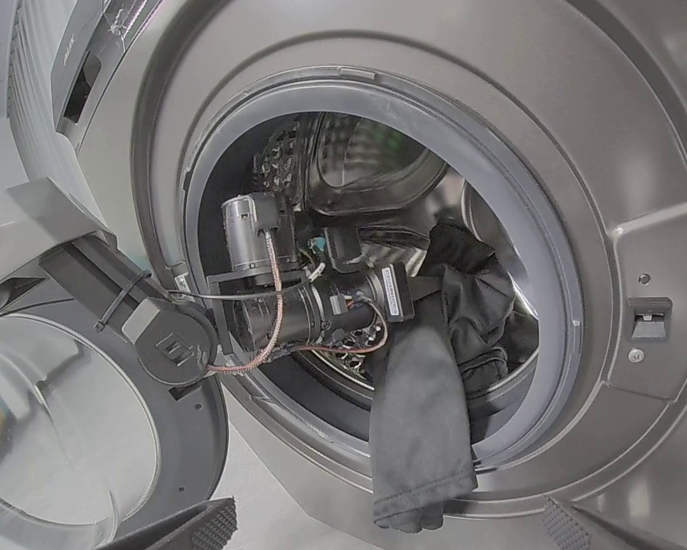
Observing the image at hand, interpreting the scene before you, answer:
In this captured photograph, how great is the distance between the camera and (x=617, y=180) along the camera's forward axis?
108mm

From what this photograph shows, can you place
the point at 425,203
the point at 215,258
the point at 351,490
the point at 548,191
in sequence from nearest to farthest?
the point at 548,191
the point at 215,258
the point at 351,490
the point at 425,203

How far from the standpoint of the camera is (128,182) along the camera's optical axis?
297 mm

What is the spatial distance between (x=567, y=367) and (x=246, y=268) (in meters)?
0.21

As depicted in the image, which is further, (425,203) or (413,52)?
(425,203)

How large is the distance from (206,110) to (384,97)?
13.5 centimetres

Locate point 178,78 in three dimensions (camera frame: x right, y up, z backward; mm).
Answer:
(-116, 141, -211)

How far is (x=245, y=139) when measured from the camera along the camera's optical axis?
0.704 feet

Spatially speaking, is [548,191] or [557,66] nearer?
[557,66]

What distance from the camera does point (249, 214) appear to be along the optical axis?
0.23 meters

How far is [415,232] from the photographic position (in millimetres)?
482

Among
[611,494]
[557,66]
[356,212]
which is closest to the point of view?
[557,66]

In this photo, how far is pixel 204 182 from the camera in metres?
0.24

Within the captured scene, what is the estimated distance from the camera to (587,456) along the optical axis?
16.5cm

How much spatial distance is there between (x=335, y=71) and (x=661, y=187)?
15.3 cm

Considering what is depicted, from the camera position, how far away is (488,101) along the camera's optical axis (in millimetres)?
127

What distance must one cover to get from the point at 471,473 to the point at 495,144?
23.6cm

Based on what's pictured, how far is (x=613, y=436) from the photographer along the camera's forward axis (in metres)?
0.15

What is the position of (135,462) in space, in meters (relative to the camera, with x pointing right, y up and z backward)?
(-0.260, -0.213, -0.327)

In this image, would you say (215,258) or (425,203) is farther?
(425,203)

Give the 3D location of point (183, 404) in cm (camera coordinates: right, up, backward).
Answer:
(-18.2, -13.7, -33.4)

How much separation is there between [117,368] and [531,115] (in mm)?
398

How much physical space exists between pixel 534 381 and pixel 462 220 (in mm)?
300
